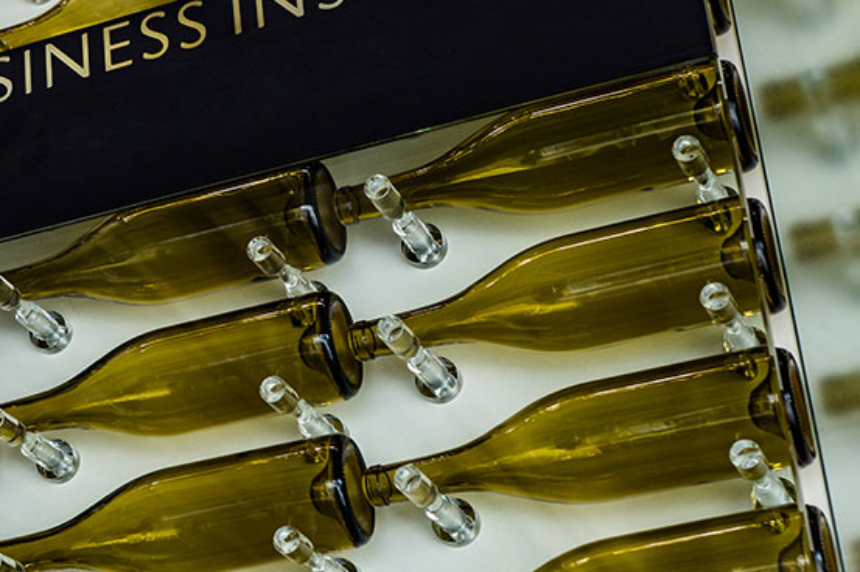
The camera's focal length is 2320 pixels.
Input: Tell me how far it is between the amber glass located at (632, 432) and the spot at pixel (406, 38). Answer in meters. No need to be exact. Answer in a sentence.
Output: It comes to 0.3 m.
Input: Give me the depth of the amber glass located at (632, 432). Answer in meters. No need to be exact. Tell me briefly.
Output: About 1.5 m from the camera.
Input: Give the depth of the spot at pixel (406, 38) relative to the camera. Answer in meters. No need to be exact. Tell me briefly.
Output: Roughly 1.5 m.
Input: Along the viewing direction, how far away is the spot at pixel (437, 80) (meters)? No need to be exact. Tell me briefly.
Output: Around 1.5 m.
Input: Compute the depth of the spot at pixel (485, 59) in camera coordinates. Answer in meters. No need to be exact. Tell me briefly.
Output: 1.5 m from the camera.
Input: What's the 3D distance the spot at pixel (649, 308) to the spot at pixel (437, 80) (meters)? No need to be exact. Tell me briefly.
Output: Best guess: 0.2 m.
Input: Where along the depth axis is the spot at pixel (649, 308), counting from the camera (meters)? No need to be exact. Tell me briefly.
Output: Somewhere near 1.5 m.
